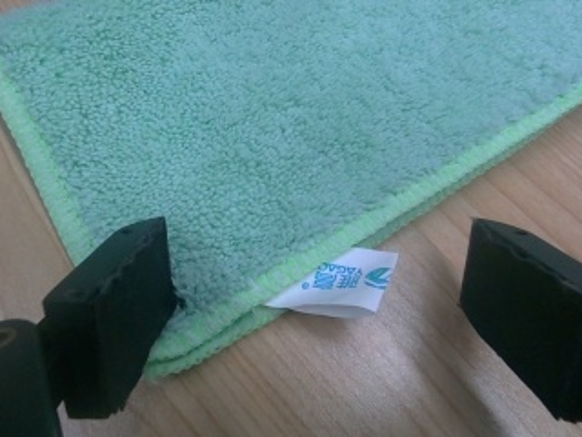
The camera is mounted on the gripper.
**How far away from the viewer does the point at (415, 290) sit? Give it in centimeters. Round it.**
around 11 cm

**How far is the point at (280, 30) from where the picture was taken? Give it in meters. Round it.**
around 0.13 m

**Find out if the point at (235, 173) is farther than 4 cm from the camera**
yes

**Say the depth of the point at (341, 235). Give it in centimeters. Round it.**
around 9 cm

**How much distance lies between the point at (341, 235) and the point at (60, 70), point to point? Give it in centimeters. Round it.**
around 10 cm

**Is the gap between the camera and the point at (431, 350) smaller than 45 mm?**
no

